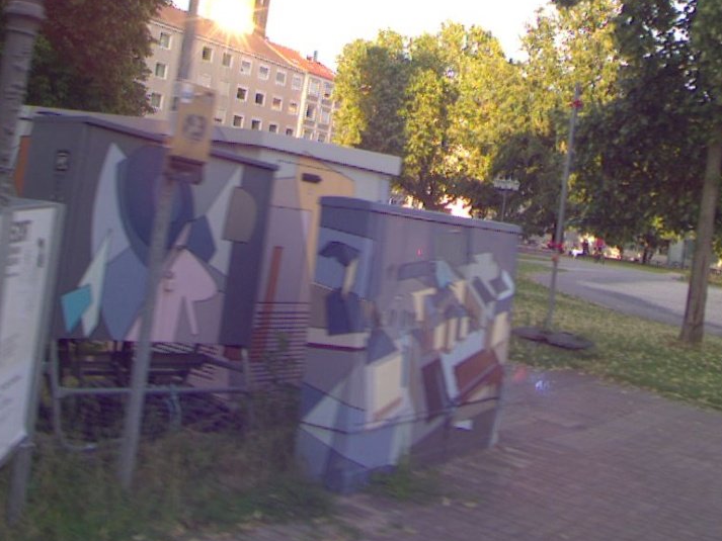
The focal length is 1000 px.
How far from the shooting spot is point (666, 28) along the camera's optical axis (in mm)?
13812

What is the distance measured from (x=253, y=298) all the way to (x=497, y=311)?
1.57 meters

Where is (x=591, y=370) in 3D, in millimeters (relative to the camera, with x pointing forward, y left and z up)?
(10402, -2395, -988)

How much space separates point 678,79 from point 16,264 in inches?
475

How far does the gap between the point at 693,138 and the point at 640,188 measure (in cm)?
102

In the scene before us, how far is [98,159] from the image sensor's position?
4721 mm

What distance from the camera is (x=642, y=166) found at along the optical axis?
14.4 metres

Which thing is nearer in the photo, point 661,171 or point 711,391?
point 711,391

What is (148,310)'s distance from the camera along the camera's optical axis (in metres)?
4.33

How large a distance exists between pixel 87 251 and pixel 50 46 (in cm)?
2055

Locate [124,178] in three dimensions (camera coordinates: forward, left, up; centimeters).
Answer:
(491, 116, 44)

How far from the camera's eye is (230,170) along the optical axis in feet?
17.9

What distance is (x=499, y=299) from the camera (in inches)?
246

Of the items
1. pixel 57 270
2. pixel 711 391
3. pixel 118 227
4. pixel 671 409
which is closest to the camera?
pixel 57 270

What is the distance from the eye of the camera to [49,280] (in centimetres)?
380

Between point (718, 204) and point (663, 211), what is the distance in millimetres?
1110

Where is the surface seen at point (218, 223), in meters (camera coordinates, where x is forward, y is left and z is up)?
(5.40, 0.77, 0.25)

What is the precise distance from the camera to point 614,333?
13.5 meters

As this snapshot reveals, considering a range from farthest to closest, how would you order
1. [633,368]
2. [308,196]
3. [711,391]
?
1. [633,368]
2. [711,391]
3. [308,196]

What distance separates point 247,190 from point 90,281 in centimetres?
113

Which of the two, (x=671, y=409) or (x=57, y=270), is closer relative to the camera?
(x=57, y=270)

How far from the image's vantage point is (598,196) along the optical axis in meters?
14.0

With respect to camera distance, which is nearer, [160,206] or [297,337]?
[160,206]
